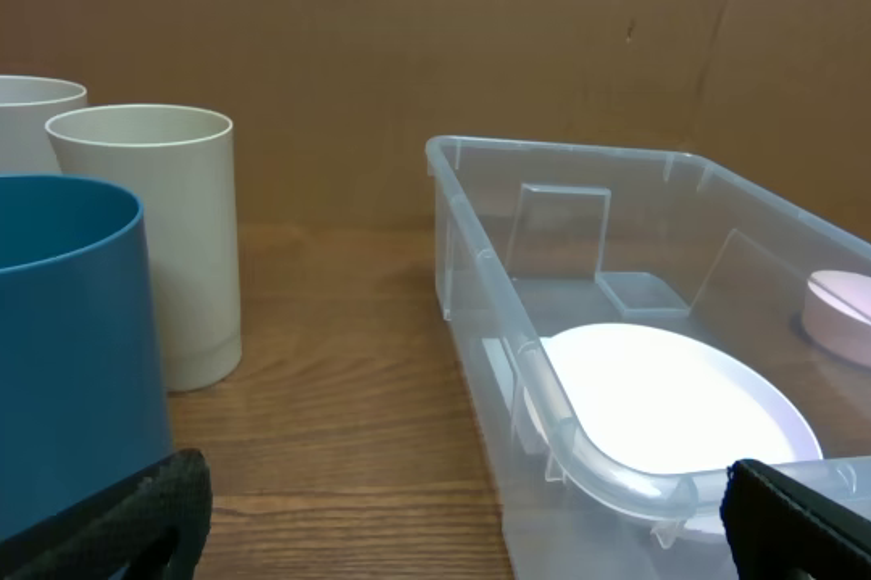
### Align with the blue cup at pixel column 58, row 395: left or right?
left

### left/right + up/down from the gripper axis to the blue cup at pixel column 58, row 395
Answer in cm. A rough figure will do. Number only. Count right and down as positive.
-15, 5

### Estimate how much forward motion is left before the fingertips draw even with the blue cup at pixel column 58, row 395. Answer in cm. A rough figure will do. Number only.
8

